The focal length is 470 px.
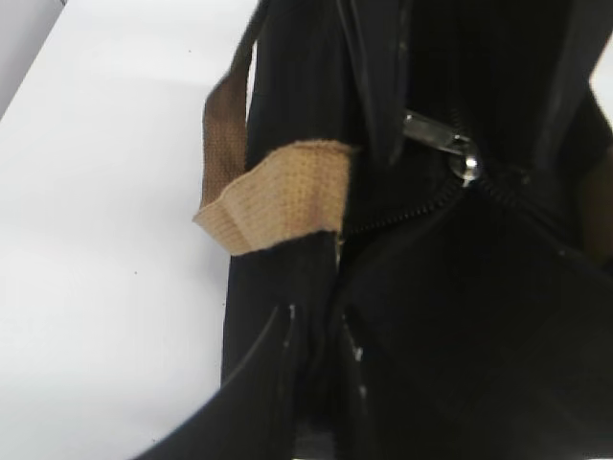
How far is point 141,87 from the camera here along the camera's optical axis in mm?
297

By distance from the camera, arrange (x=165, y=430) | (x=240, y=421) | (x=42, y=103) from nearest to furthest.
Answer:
(x=240, y=421) < (x=165, y=430) < (x=42, y=103)

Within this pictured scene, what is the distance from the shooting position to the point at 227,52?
0.998 feet

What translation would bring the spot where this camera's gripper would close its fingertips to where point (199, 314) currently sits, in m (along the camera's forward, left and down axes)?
(0.124, 0.059, 0.018)

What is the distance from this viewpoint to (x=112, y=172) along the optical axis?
0.275 meters

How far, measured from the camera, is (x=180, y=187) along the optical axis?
10.63 inches

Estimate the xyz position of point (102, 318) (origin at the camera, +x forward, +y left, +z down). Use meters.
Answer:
(0.243, 0.106, 0.052)

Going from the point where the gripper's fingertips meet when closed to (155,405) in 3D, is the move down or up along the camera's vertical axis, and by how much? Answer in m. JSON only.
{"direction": "down", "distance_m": 0.058}

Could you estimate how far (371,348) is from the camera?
94mm

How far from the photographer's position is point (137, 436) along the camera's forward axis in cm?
22.2

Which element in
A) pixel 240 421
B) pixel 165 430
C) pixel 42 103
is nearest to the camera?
pixel 240 421

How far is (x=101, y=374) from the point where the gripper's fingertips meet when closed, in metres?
0.160

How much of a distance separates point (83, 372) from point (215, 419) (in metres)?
0.194

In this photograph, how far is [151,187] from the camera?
0.271m

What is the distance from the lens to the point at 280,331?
0.329 feet

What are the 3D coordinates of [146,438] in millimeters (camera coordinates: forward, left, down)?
(222, 76, 103)

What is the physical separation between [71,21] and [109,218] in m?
0.151

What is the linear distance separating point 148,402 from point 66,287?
75mm

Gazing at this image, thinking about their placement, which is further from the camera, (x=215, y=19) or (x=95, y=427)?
(x=215, y=19)

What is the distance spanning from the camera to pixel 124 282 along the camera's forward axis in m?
0.251

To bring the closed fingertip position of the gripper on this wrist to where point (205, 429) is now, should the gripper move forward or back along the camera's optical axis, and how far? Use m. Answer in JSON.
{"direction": "back", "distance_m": 0.052}

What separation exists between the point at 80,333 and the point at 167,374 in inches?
1.96

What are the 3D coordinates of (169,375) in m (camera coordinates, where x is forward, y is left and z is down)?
(0.233, 0.069, 0.078)

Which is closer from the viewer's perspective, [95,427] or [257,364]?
[257,364]

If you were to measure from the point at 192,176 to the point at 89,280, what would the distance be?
0.078 meters
